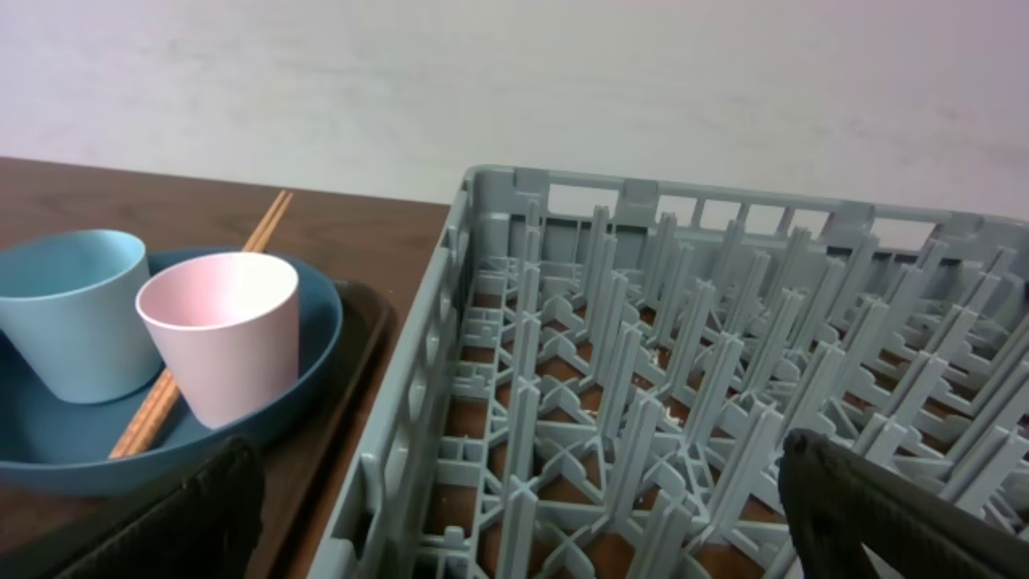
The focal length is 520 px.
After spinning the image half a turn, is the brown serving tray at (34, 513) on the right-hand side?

yes

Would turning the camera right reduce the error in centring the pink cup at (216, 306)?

no

